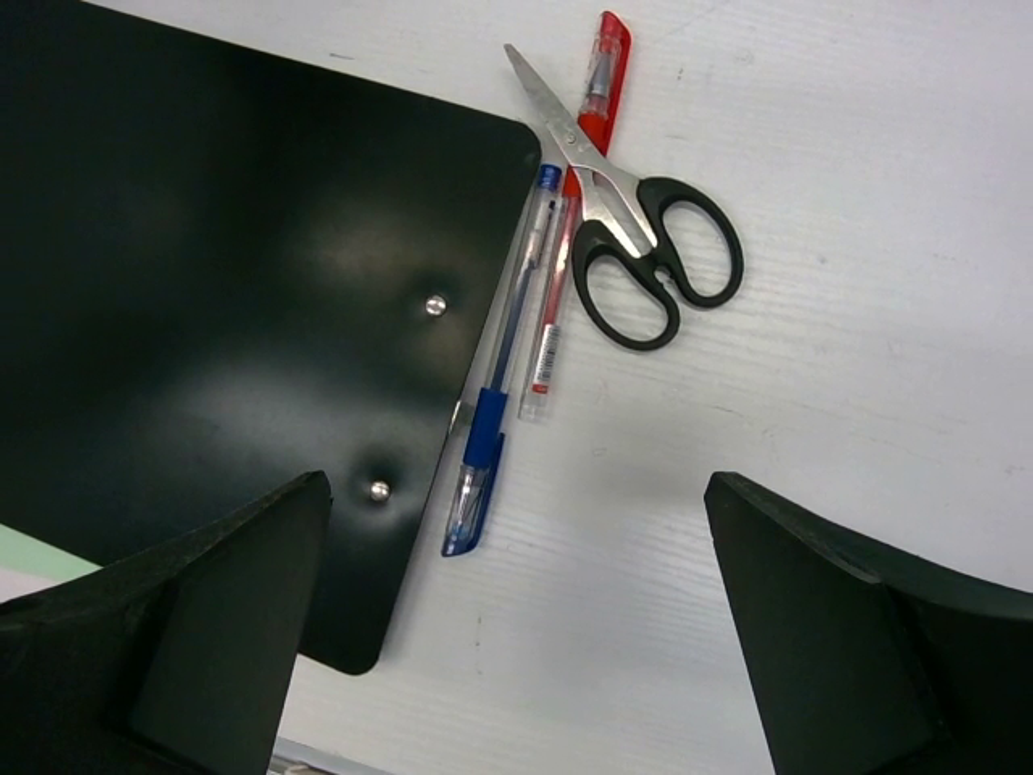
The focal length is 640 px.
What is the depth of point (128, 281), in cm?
25.3
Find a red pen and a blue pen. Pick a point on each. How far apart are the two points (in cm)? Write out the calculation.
Red pen: at (610, 49), depth ≈ 22.2 cm
Blue pen: at (481, 452), depth ≈ 23.4 cm
Offset in the image plane ≈ 15.1 cm
Depth offset = 23.4 − 22.2 = 1.2 cm
Straight-line distance = √(offset in the image plane² + depth offset²) = √(15.1² + 1.2²) = 15.1 cm
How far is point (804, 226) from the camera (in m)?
0.221
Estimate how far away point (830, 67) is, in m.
0.218
